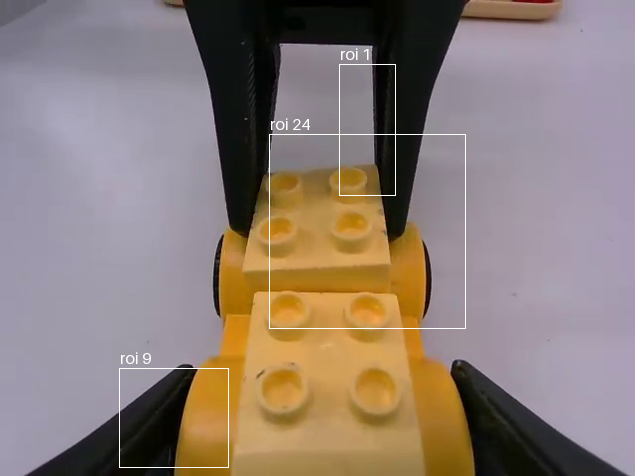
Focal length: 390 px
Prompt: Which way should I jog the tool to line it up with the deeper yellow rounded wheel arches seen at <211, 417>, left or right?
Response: Left

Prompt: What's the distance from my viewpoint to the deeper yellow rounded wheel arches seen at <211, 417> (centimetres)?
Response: 7.1 centimetres

